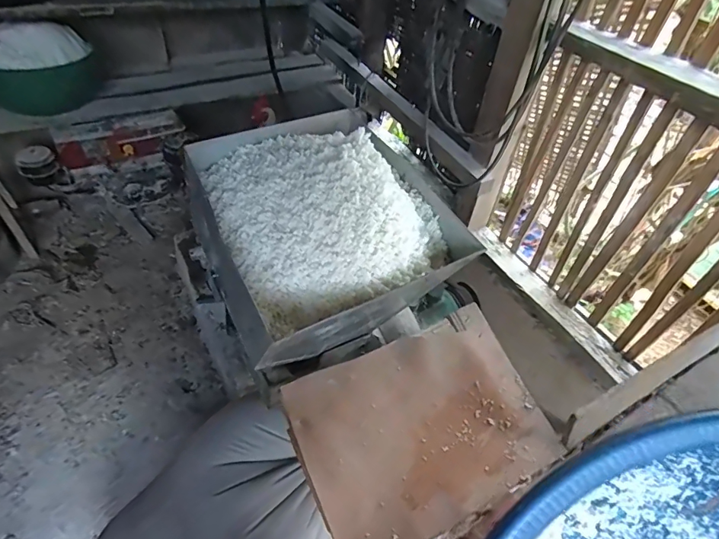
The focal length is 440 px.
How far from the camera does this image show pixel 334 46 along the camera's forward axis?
1.612 metres

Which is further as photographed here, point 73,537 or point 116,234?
point 116,234

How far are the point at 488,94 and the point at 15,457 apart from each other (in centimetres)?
170.9

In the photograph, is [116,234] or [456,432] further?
[116,234]

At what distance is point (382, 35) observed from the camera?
59.94 inches

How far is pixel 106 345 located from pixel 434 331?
4.714 feet

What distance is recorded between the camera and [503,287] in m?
1.341

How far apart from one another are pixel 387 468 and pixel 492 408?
162 mm

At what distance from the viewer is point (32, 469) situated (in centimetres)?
128.9

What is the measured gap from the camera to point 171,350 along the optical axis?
1.596 m

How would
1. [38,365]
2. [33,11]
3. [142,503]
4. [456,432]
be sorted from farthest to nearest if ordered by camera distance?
[38,365], [33,11], [142,503], [456,432]

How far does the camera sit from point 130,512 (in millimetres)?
924

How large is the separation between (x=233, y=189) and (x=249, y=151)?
8.2cm

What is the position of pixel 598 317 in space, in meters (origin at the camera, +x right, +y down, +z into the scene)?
(0.635, 0.129, 1.193)

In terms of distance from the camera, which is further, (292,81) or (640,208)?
(292,81)

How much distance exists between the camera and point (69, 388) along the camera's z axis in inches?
58.36

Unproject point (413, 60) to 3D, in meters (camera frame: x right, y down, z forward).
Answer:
(0.177, -0.682, 1.446)

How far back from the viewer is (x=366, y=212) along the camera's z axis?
1.332 feet

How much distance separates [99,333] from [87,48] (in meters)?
1.033

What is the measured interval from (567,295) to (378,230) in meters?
1.025

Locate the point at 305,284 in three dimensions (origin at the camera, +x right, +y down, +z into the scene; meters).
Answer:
(-0.050, 0.014, 0.406)

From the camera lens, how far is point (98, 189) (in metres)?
1.890

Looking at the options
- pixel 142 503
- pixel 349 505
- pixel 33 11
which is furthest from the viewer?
pixel 33 11
